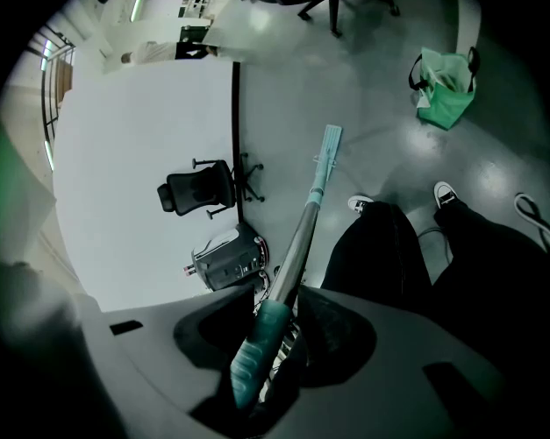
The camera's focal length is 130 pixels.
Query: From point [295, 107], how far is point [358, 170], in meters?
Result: 0.688 m or so.
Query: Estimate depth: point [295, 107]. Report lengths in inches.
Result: Roughly 33.1 in.
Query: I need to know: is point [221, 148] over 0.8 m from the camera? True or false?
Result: True
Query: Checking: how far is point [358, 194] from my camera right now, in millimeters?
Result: Maybe 727 mm.
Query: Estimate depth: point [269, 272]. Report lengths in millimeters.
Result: Its depth is about 2261 mm.
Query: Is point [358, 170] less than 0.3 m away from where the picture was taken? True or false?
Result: False
